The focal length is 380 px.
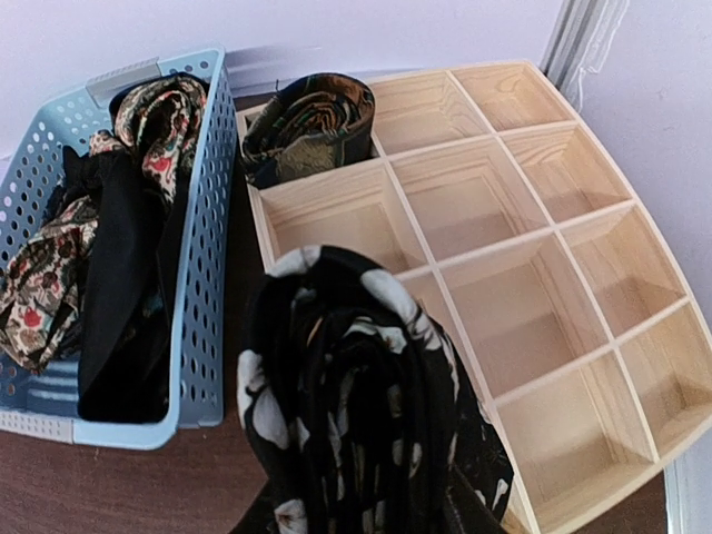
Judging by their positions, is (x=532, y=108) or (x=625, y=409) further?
(x=532, y=108)

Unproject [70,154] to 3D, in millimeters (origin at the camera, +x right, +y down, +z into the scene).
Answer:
(-258, -98, 258)

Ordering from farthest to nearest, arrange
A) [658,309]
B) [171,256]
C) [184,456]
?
[658,309], [184,456], [171,256]

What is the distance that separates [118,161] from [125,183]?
0.73 inches

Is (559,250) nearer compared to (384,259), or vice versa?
(559,250)

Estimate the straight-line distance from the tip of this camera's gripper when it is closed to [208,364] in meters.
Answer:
0.14

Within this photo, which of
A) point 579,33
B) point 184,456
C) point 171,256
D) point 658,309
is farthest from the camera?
point 579,33

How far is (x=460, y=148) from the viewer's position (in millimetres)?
254

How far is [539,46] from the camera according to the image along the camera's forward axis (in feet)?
1.15

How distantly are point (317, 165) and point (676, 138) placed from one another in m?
0.30

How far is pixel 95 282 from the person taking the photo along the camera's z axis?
0.19m

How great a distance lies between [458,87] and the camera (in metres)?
0.28

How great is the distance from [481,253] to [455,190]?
9.0 cm

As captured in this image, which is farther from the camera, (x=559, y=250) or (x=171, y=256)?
(x=559, y=250)

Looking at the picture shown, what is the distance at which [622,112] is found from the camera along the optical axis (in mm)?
297

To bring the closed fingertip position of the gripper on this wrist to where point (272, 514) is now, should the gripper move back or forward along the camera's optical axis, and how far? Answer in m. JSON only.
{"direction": "back", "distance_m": 0.031}

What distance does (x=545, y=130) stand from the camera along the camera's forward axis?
26.1 cm

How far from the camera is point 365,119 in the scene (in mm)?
221

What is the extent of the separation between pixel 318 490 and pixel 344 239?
217 mm

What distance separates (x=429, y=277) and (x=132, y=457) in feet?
0.77

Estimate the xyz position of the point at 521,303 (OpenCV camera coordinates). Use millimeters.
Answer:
(112, 27, 248)

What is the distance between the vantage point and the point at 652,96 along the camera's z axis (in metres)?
0.25

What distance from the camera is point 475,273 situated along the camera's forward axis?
0.24 m

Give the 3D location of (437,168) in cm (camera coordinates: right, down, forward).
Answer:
(5.6, -7.1, 26.9)

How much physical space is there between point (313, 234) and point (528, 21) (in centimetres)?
32.5

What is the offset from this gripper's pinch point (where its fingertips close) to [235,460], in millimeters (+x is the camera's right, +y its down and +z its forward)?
(-82, 69, 118)

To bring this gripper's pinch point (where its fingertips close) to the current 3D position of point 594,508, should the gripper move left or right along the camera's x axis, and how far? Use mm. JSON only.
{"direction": "right", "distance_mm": 125}
